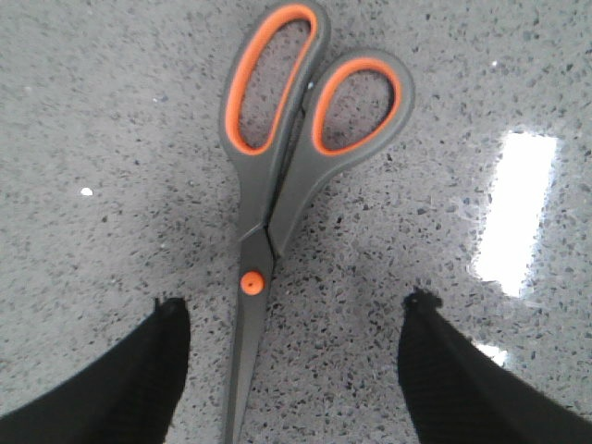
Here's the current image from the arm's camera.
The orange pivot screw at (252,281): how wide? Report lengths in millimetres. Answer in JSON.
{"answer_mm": 10}

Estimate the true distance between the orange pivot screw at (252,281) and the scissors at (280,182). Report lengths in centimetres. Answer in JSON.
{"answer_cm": 4.4}

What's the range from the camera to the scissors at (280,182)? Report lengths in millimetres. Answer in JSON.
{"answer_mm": 197}

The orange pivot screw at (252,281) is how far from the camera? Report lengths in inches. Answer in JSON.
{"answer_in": 7.7}

